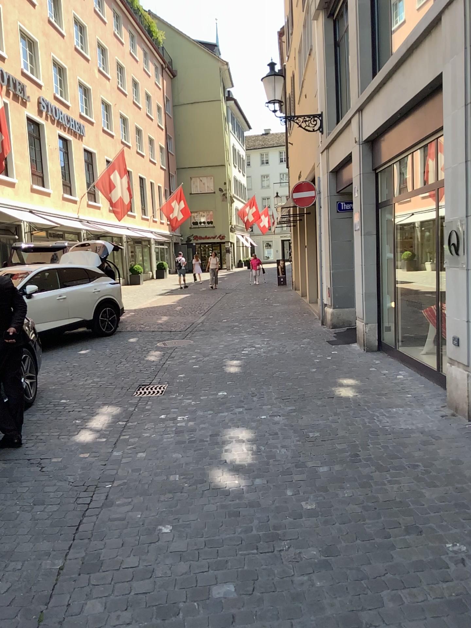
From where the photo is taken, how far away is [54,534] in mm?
3109

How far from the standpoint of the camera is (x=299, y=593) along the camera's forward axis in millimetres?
2434

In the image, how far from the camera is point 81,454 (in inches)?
171

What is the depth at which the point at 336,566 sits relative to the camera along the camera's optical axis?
2.61 m

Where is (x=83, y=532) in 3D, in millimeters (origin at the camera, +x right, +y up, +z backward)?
(-913, -1313, -3119)

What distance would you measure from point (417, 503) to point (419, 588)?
0.84 m

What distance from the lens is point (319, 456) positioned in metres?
4.02

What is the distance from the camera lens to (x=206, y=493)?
3537 millimetres

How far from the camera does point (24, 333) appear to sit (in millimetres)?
4945

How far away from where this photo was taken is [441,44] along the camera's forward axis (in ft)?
14.9

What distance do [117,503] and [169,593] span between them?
108cm

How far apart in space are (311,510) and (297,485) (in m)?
0.36

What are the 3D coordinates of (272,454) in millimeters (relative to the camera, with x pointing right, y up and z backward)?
(284, -1122, -4141)

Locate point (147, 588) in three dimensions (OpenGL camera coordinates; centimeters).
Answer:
(-44, -135, -256)

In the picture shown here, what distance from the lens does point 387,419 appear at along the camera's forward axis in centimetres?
471
